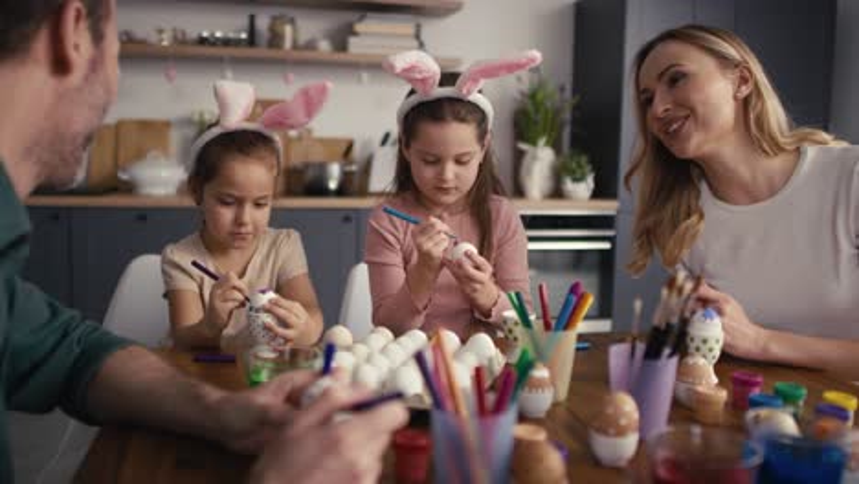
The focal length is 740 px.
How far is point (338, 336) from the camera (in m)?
1.102
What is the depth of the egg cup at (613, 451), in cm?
80.8
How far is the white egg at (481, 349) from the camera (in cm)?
106.2
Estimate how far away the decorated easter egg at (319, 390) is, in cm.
80.4
